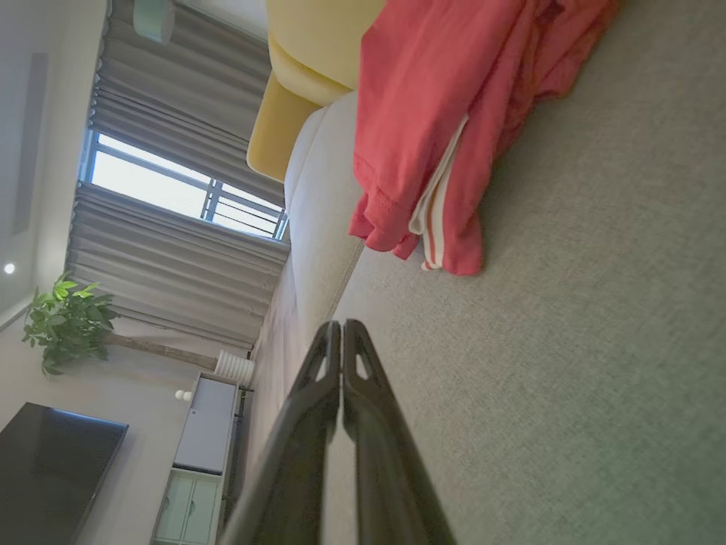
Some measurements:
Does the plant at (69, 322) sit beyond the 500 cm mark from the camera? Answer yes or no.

no

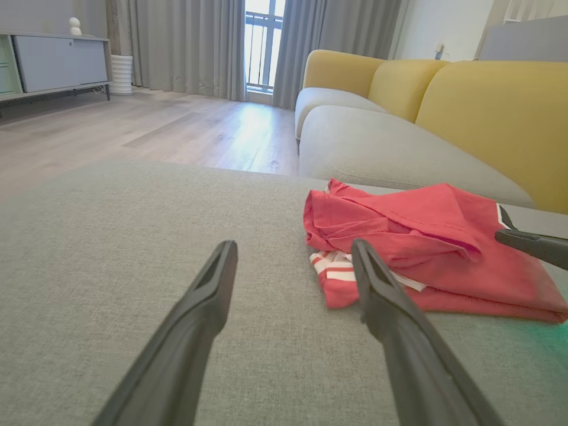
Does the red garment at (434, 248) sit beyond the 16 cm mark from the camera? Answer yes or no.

yes

